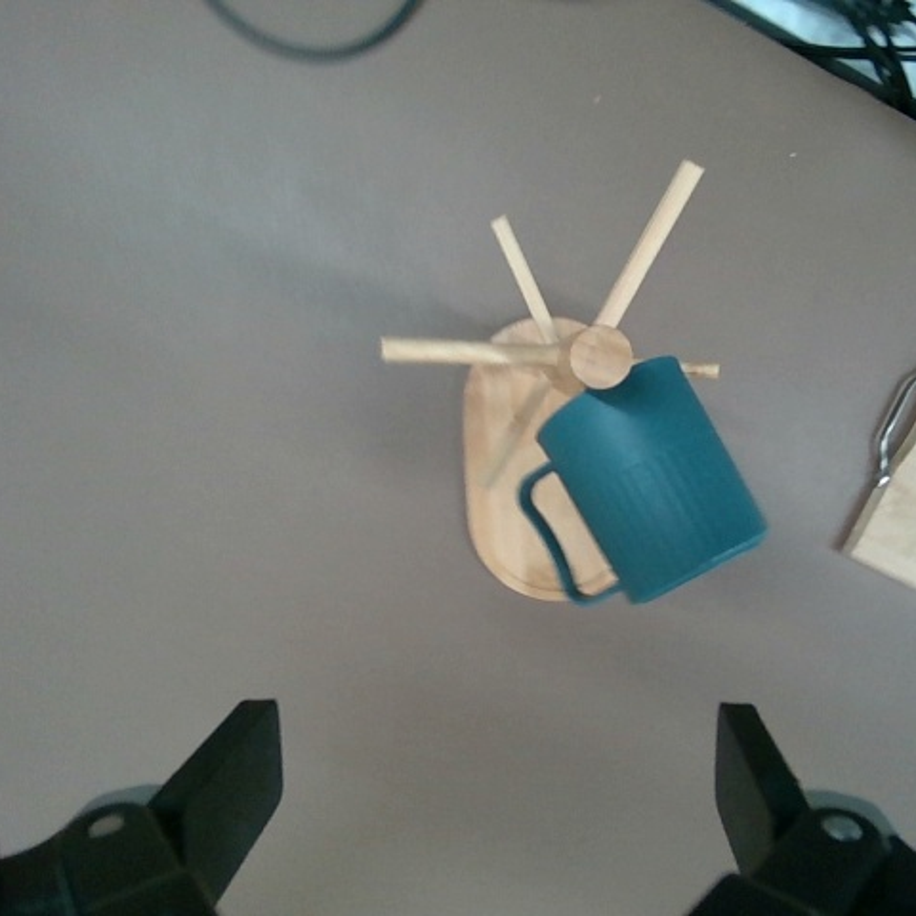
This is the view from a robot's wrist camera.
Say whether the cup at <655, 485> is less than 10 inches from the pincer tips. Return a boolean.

True

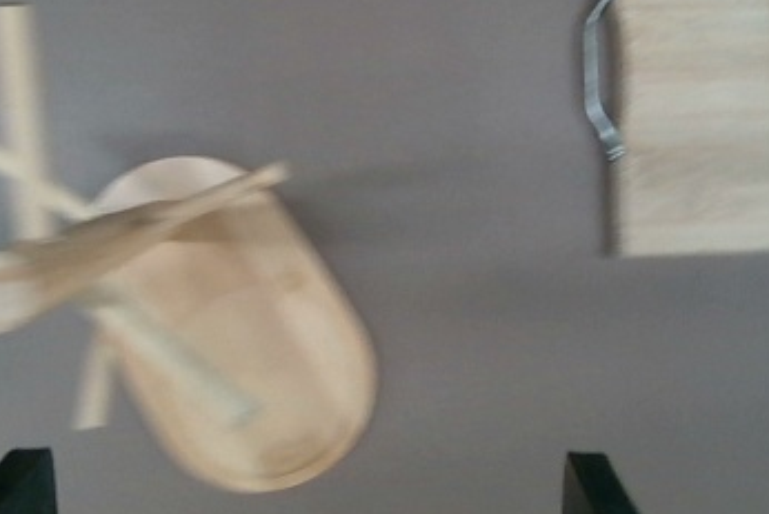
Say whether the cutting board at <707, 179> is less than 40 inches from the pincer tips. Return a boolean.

True

